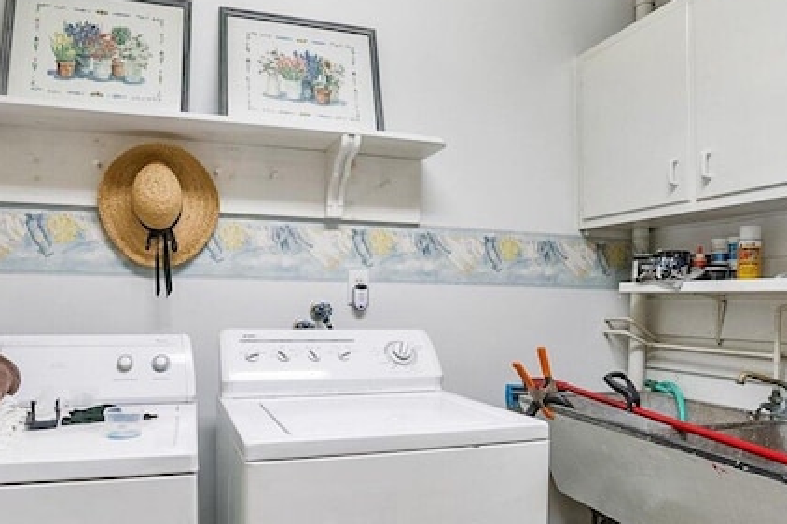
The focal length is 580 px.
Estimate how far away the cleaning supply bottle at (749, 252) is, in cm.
188.2
